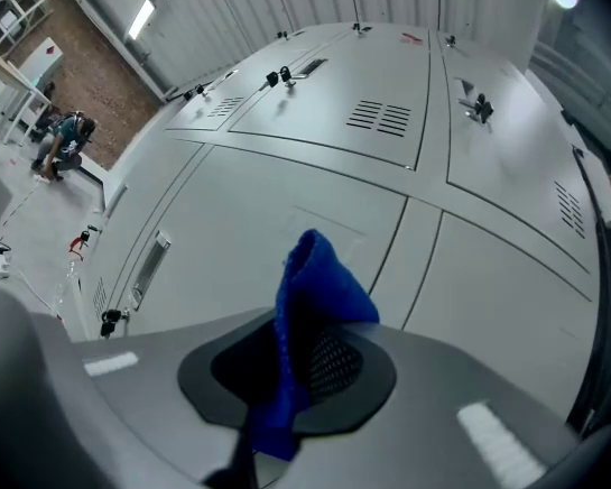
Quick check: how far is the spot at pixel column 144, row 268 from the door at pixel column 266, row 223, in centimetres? 18.5
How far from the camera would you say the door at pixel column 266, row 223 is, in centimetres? 14.5
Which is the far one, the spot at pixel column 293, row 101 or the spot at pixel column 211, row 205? spot at pixel column 293, row 101
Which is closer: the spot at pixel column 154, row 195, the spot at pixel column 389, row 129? spot at pixel column 389, row 129
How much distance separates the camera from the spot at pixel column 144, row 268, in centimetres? 16.7
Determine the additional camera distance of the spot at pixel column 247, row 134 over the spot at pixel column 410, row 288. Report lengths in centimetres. 8.6
